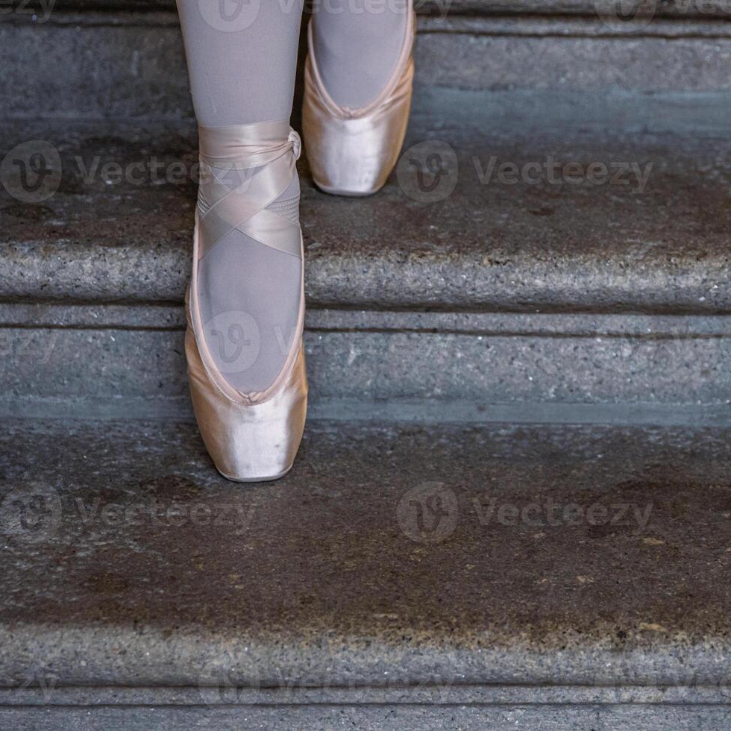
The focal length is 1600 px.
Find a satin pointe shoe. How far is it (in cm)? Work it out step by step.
Pixel: (248, 212)
Opposite edges: (245, 127), (248, 479)
Apparent size = sqrt((248 - 245)**2 + (479 - 127)**2) = 352 px
Physical size ~ 22.0 cm
Distance = focal length * physical size / apparent size = 1600 * 22.0 / 352 = 100.0 cm
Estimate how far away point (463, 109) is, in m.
1.299
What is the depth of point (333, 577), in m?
0.954
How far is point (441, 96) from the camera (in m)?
1.297
